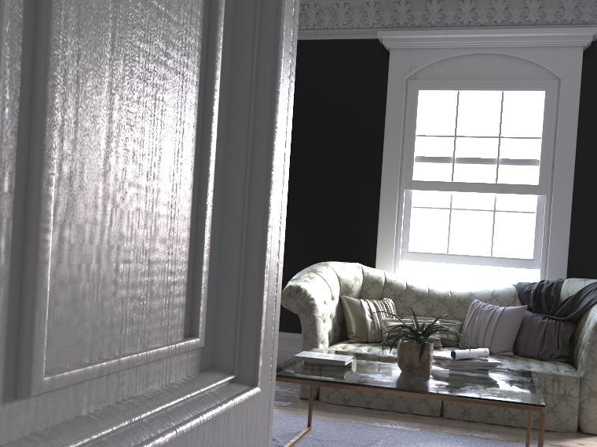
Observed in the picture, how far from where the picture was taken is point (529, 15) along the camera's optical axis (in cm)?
686

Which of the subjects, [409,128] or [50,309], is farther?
[409,128]

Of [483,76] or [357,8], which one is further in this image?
[357,8]

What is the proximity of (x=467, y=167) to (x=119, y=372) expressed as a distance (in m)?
6.57

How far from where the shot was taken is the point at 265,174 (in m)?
0.91

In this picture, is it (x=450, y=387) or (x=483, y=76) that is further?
(x=483, y=76)

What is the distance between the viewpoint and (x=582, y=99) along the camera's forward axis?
6731 mm

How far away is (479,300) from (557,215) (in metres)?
1.18

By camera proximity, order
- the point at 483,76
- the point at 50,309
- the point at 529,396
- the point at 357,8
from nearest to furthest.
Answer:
the point at 50,309 → the point at 529,396 → the point at 483,76 → the point at 357,8

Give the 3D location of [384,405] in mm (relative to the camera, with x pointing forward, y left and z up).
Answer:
(5407, -679, -1441)

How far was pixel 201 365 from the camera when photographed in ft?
2.76

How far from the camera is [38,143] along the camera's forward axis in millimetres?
523

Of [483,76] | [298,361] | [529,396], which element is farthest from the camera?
[483,76]

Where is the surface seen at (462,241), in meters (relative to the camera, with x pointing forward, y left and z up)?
(6.95, -1.64, -0.18)

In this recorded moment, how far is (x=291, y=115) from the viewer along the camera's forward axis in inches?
39.9

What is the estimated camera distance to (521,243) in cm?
678

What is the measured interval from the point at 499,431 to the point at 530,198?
267cm

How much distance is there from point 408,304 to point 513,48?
270cm

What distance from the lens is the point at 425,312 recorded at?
6322 millimetres

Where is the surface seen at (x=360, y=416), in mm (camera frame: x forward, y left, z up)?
(5160, -471, -1458)

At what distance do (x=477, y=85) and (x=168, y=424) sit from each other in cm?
669

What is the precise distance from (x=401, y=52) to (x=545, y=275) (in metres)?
2.64

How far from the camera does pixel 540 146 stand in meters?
6.72
